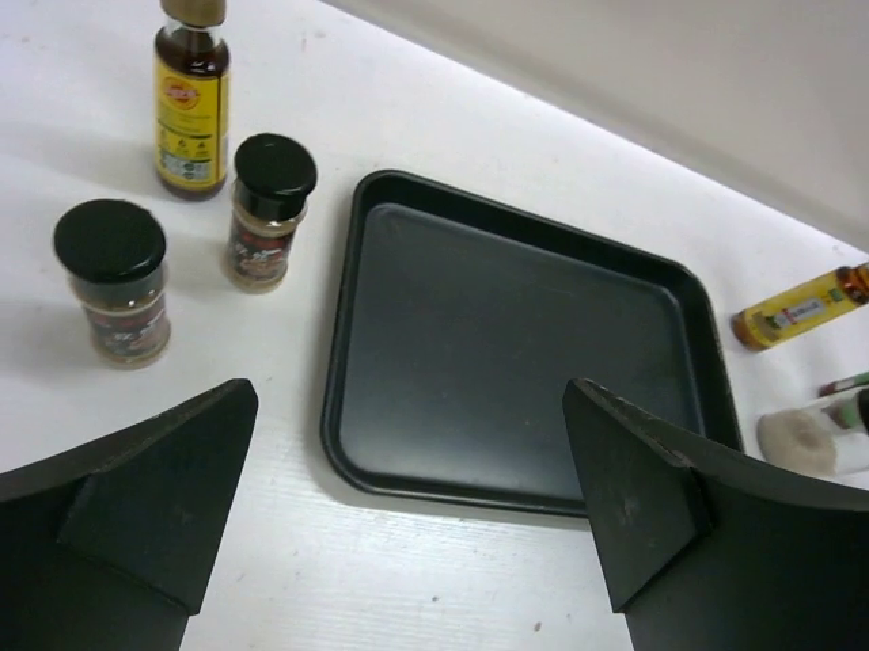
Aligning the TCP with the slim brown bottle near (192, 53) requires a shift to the left.
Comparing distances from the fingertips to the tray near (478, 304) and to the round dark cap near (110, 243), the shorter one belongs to the round dark cap.
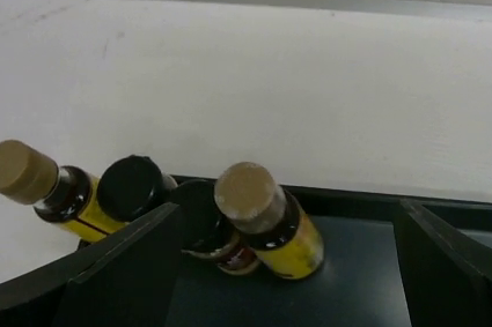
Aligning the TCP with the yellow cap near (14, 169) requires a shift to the left.
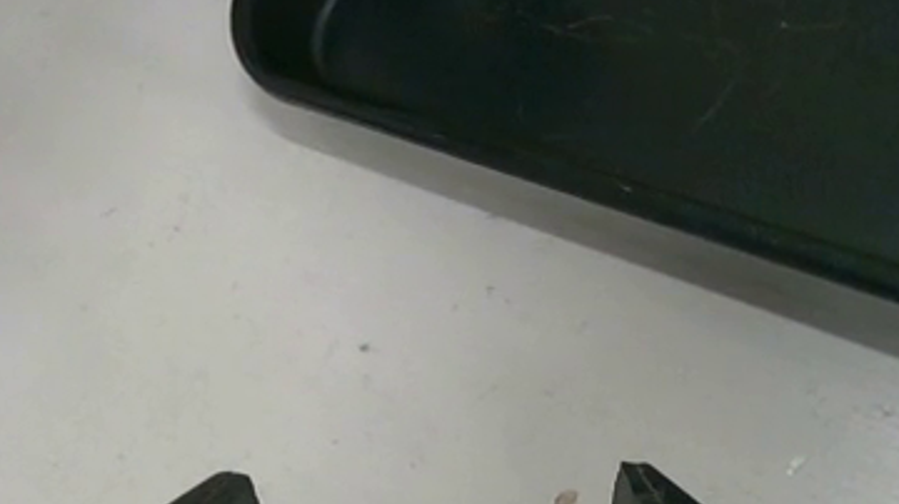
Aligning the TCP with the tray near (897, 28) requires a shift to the right.
